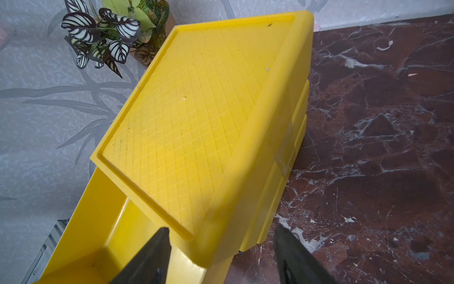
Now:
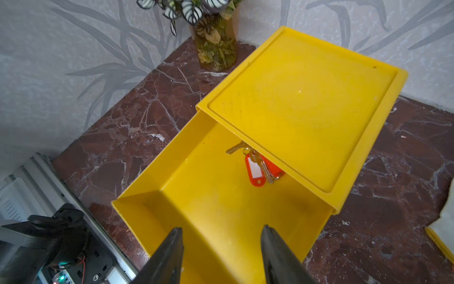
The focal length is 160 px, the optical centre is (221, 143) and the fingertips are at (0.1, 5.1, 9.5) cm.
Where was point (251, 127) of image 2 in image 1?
[133, 165]
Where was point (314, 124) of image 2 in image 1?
[196, 135]
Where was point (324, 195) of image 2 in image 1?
[186, 244]
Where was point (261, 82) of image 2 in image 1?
[151, 102]
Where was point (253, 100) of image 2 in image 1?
[140, 129]
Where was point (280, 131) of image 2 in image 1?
[159, 159]
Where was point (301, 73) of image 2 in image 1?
[189, 73]
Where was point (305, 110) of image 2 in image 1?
[188, 120]
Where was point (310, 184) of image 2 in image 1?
[173, 231]
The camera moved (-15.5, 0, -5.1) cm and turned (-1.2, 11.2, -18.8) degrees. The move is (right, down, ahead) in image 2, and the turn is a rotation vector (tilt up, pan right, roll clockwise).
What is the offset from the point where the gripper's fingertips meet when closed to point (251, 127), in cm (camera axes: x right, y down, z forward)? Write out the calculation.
Match in image 1: (133, 165)
Lens distortion: small
With the camera's turn undone = (133, 165) rotated by (1.2, -11.2, 18.8) degrees = (85, 125)
Parallax in x = 85 − 251 = -166 px
Pixels from centre = 85 − 221 = -136 px
Depth = (focal length × move right − pixels from centre × move ahead) / parallax = (160 × (-15.5) − (-136) × (-5.1)) / (-166) = (-2480 − 693.6) / (-166) = -3173.6 / (-166) = 19.1 cm
Right of the camera = (x − centre x) × depth / focal length = (251 − 221) × 19.1 / 160 = 3.6 cm
Down from the camera = (y − centre y) × depth / focal length = (127 − 143) × 19.1 / 160 = -1.9 cm
Offset = (right, down, depth) − fingertips = (3.6, -1.9, 19.1) − (0.1, 5.1, 9.5) = (3.5, -7.0, 9.6) cm
Would the fingertips close on that exact spot? no
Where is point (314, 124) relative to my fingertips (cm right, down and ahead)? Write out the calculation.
Match in image 1: (196, 135)
Lens distortion: small
With the camera's turn undone = (196, 135) rotated by (1.2, -11.2, 18.8) degrees = (168, 118)
Parallax in x = 168 − 314 = -146 px
Pixels from centre = 168 − 221 = -53 px
Depth = (focal length × move right − pixels from centre × move ahead) / parallax = (160 × (-15.5) − (-53) × (-5.1)) / (-146) = (-2480 − 270.3) / (-146) = -2750.3 / (-146) = 18.8 cm
Right of the camera ≈ 11.0 cm
Down from the camera ≈ -2.1 cm
Offset = (right, down, depth) − fingertips = (11.0, -2.1, 18.8) − (0.1, 5.1, 9.5) = (10.9, -7.2, 9.3) cm
Would the fingertips close on that exact spot? no
